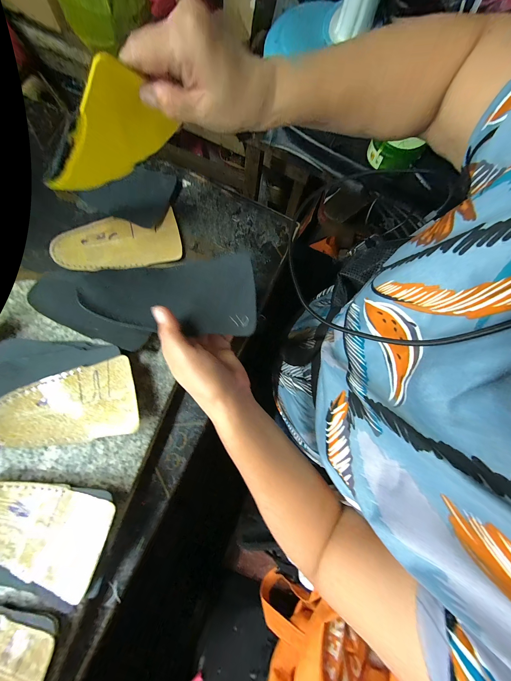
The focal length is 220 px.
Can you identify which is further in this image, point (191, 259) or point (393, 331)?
point (191, 259)

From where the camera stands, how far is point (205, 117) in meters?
0.194

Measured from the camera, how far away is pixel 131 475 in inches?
9.65

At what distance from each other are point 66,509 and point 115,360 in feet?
0.498

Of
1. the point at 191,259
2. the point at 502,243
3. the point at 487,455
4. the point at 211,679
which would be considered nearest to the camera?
the point at 487,455

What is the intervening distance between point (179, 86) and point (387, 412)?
316mm

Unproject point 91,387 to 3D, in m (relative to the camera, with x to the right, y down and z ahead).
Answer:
(-0.180, 0.052, 0.245)

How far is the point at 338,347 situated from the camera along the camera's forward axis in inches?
10.68

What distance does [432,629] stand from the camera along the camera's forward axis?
0.134 metres

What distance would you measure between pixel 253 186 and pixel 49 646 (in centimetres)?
101.9

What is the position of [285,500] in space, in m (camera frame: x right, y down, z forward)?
(0.031, 0.163, 0.227)

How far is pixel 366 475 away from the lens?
18.8cm

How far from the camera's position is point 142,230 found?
31.5 cm

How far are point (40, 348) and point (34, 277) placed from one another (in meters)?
0.115

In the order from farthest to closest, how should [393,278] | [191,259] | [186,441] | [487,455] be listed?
[191,259] > [186,441] > [393,278] > [487,455]

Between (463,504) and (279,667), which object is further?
(279,667)

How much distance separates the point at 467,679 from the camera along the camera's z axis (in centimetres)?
11.5

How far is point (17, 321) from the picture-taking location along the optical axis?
0.268 metres

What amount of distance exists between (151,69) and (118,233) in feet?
0.626

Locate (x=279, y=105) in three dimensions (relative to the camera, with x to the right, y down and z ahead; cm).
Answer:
(2.2, -21.7, 20.6)

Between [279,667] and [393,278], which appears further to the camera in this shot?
[279,667]

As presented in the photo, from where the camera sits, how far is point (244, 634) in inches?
16.04

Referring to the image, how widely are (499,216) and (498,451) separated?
0.495ft
